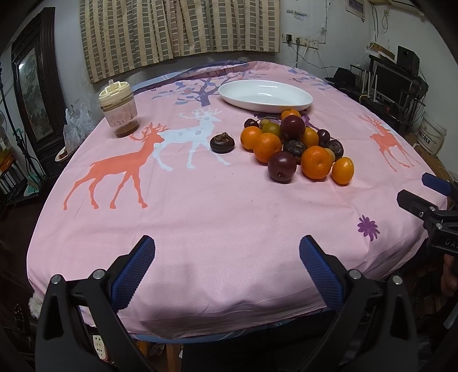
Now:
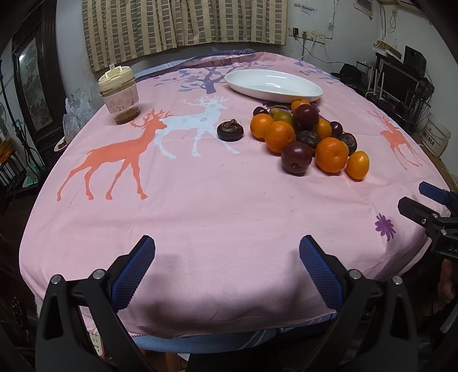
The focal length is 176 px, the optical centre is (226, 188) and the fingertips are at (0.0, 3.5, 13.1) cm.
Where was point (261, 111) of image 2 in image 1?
[251, 123]
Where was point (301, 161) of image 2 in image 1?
[286, 170]
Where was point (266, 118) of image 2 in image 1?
[255, 130]
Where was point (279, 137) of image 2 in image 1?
[266, 148]
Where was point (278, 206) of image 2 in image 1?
[263, 213]
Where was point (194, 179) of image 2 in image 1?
[189, 189]
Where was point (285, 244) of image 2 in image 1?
[269, 247]
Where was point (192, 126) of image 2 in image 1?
[188, 139]
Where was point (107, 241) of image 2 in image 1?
[112, 246]
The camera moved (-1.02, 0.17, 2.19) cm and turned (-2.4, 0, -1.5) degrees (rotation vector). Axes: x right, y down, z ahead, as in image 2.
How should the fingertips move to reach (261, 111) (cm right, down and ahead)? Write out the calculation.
Same point in image 1: (251, 123)
Lens distortion: small
With the camera's turn undone = (251, 123) rotated by (2.4, 0, 1.5) degrees = (253, 115)
Disparity in x = 253 - 261 = -8 px, too small to triangulate
Depth by eye ≈ 27.8 cm
Right of the camera ≈ 5.9 cm
Down from the camera ≈ -13.2 cm
Offset = (right, down, depth) - fingertips = (5.9, -13.2, 27.8) - (0.0, 3.5, 13.1) = (5.9, -16.7, 14.7) cm
If I closed now, would that point be between the fingertips? no
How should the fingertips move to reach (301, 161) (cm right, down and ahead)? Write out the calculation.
Same point in image 1: (286, 170)
Lens distortion: too large to triangulate
Depth by eye ≈ 18.6 cm
Right of the camera ≈ 8.5 cm
Down from the camera ≈ -3.1 cm
Offset = (right, down, depth) - fingertips = (8.5, -3.1, 18.6) - (0.0, 3.5, 13.1) = (8.5, -6.6, 5.5) cm
If I closed now, would that point be between the fingertips? no
